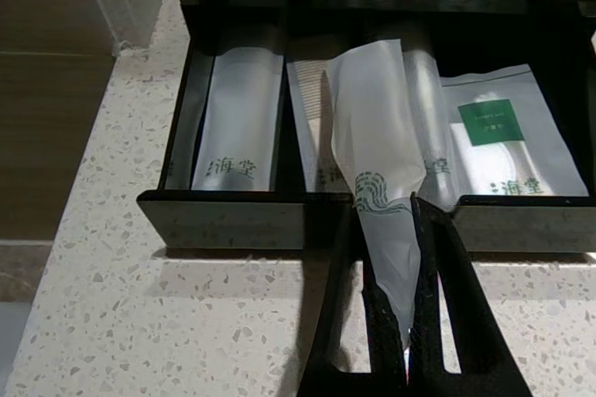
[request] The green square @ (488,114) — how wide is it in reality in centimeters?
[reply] 2.8 centimetres
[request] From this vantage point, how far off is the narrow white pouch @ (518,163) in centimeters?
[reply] 25.0 centimetres
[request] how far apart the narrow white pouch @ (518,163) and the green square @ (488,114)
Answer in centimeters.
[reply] 3.3 centimetres
